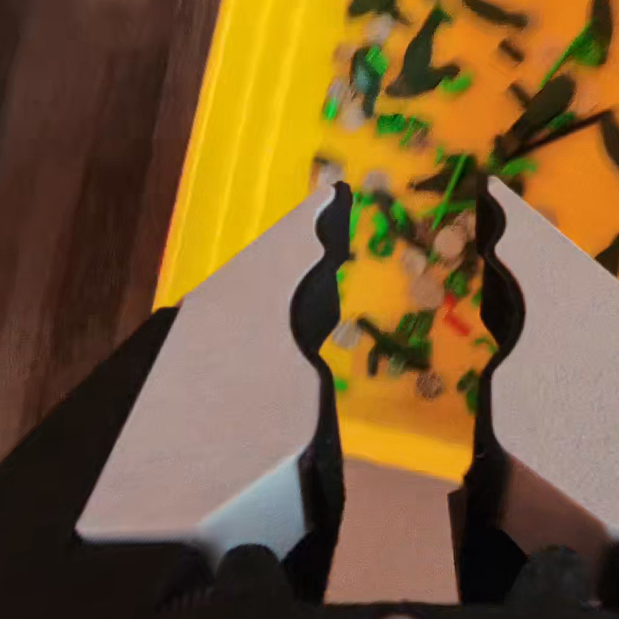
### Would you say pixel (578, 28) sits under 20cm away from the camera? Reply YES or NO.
NO

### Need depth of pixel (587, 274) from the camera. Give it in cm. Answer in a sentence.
I'd estimate 9.4cm.

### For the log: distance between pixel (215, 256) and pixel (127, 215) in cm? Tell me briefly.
Estimated: 101.7cm.

